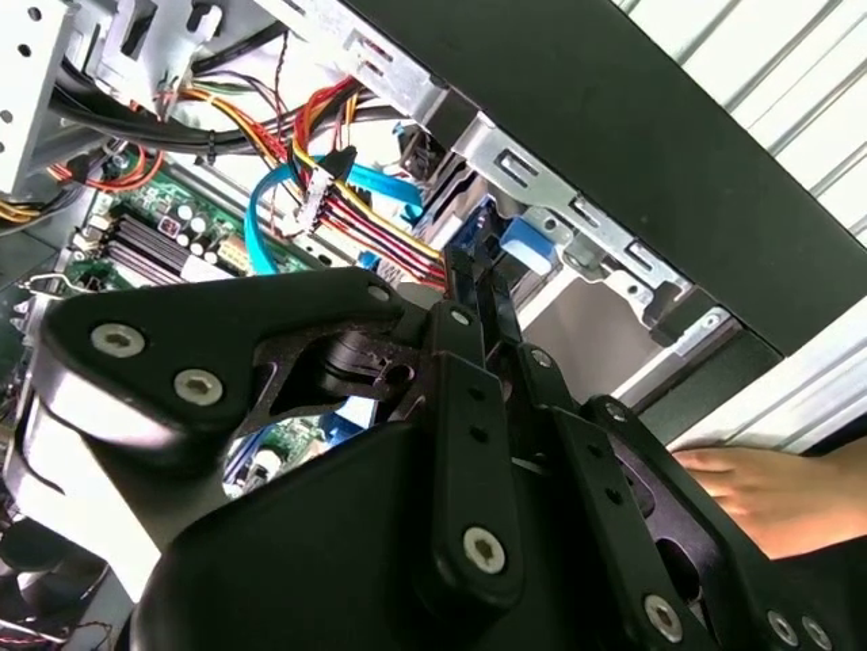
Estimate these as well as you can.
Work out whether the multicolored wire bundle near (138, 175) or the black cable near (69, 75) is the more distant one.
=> The multicolored wire bundle.
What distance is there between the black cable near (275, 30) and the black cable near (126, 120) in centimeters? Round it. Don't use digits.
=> Nine centimetres.
